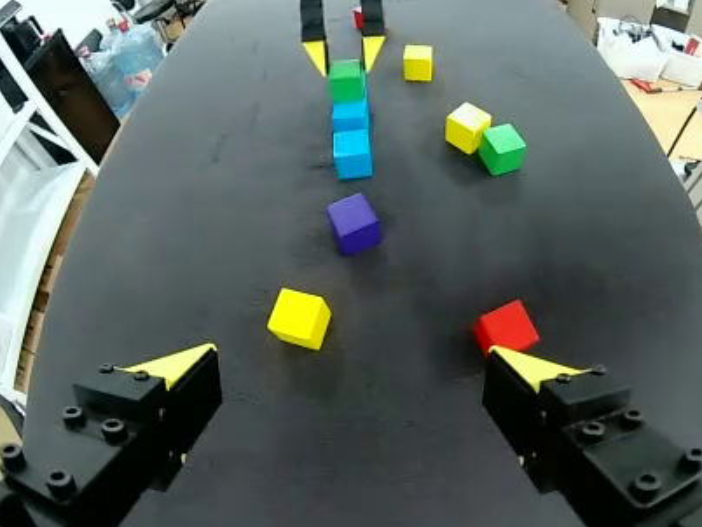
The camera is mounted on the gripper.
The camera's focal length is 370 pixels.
**Question:** Numbering them 1 and 2 from the right in this photo, which gets number 1, the red cube near 505,327 or the yellow cube near 301,314?
**Answer:** the red cube

**Question:** If the red cube near 505,327 tows the small purple cube near 355,222 behind it, which way is the pair heading in the image, right or left?
**Answer:** right

**Question:** If the green cube near 502,149 swapped spots with whatever lies at the centre of the frame, would the green cube near 502,149 head right or left?
**Answer:** left

**Question:** From the camera's view, to catch the green cube near 502,149 before it topples sideways into the small purple cube near 355,222, put the support on its left or right side?
**Answer:** left

